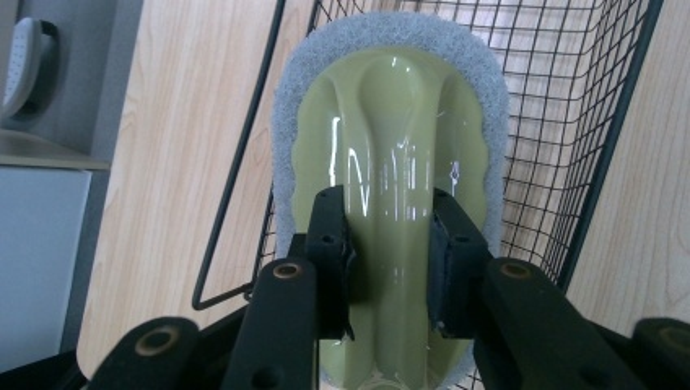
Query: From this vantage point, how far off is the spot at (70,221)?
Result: 124 centimetres.
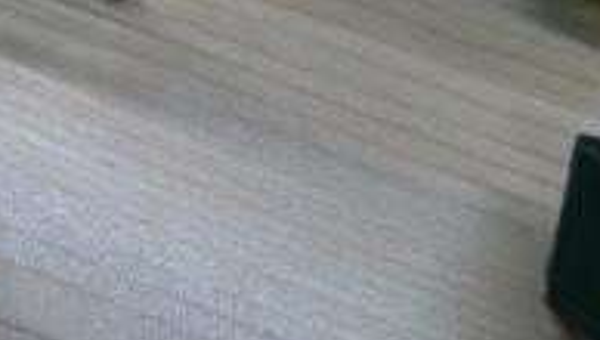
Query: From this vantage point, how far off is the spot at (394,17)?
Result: 12 centimetres.
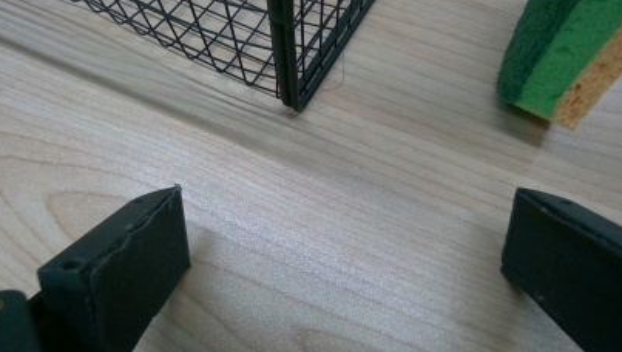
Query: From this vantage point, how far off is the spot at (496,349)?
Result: 9 centimetres.
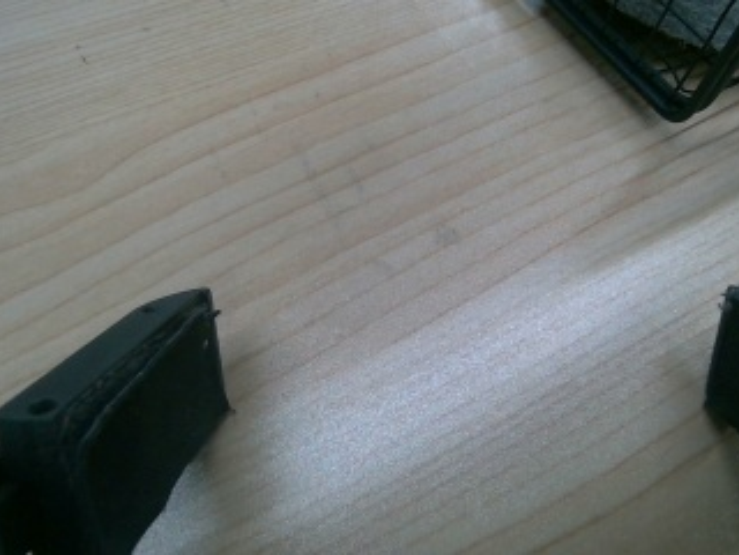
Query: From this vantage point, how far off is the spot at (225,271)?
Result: 11 centimetres.
